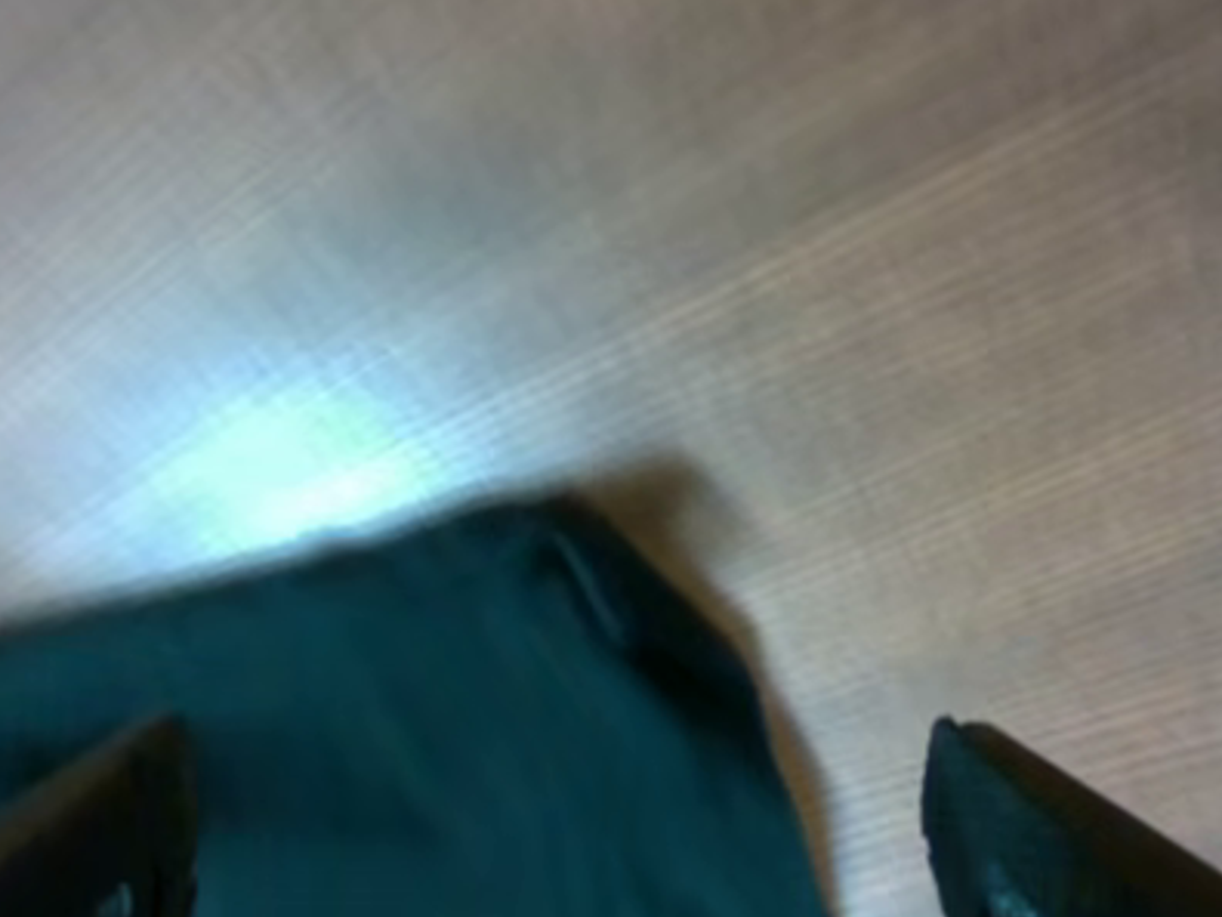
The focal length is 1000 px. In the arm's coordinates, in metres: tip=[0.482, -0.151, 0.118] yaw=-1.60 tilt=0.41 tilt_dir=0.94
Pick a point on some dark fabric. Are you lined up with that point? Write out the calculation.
Dark fabric: pixel (458, 696)
Where the gripper would land: (787, 458)
Error right in the picture ≈ -0.080 m
Error up in the picture ≈ -0.071 m
Picture right, in the arm's axes = (cos(yaw), sin(yaw)) = (cos(-1.60), sin(-1.60)) = (-0.029, -1.000)
Picture up, in the arm's axes = (-sin(yaw), cos(yaw)) = (1.000, -0.029)
Move = error right × picture right + error up × picture up = -0.080 × (-0.029, -1.000) + (-0.071) × (1.000, -0.029) = (-0.069, 0.082) m
New position = tip + move = (0.482, -0.151) + (-0.069, 0.082) = (0.413, -0.069) m
Length of the move = √((-0.069)² + 0.082²) = 0.107 m
Lined up (within 0.02 m)? 0.107 ≥ 0.02, so no
